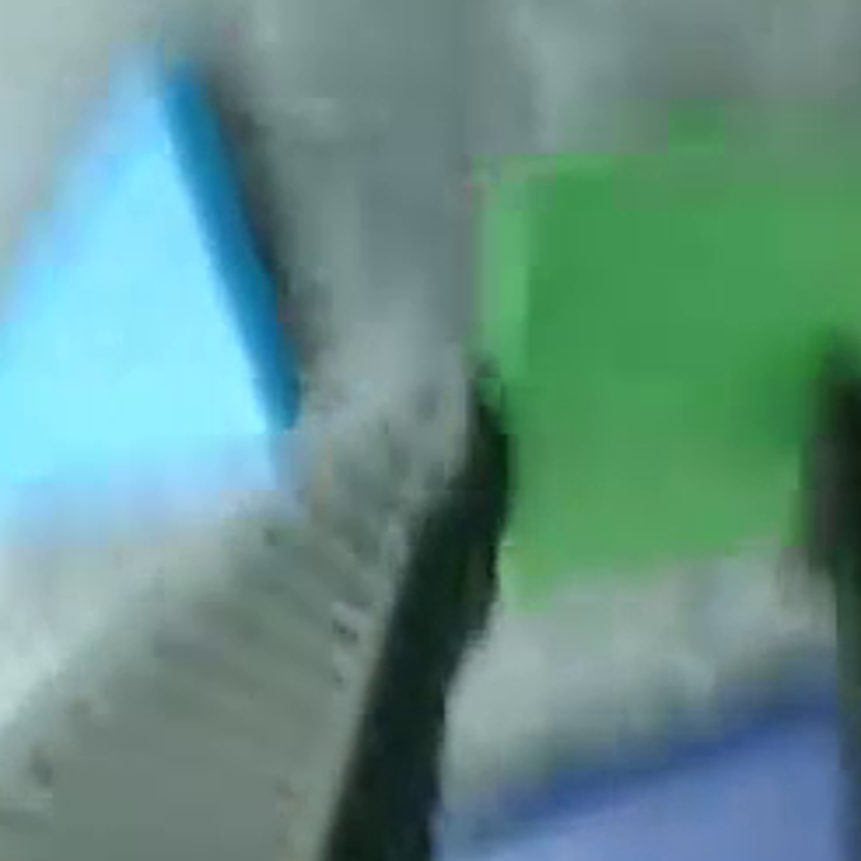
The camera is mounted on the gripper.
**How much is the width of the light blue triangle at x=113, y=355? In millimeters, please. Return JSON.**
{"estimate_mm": 25}

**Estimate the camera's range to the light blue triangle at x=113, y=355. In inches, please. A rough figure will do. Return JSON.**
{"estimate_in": 5}

